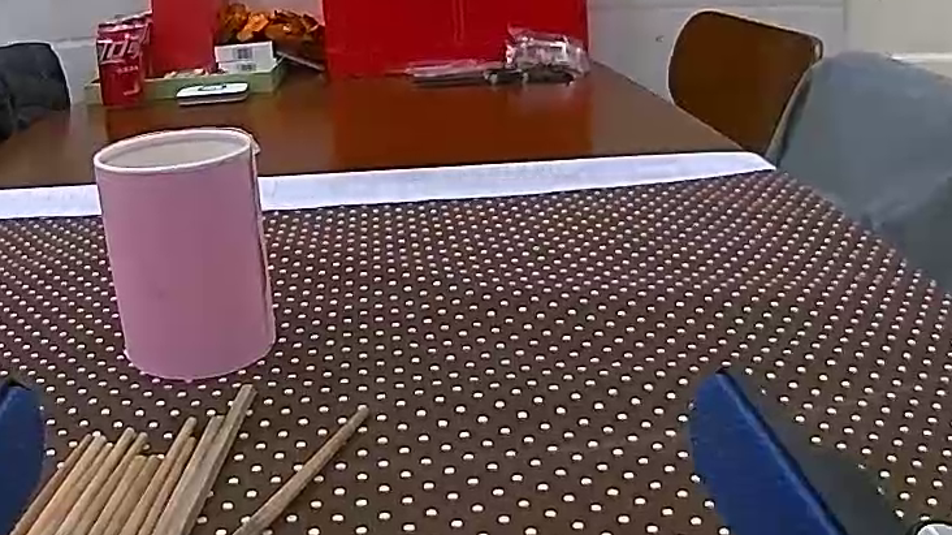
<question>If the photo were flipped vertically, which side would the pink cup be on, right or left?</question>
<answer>left</answer>
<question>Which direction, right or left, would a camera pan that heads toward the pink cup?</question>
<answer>left</answer>
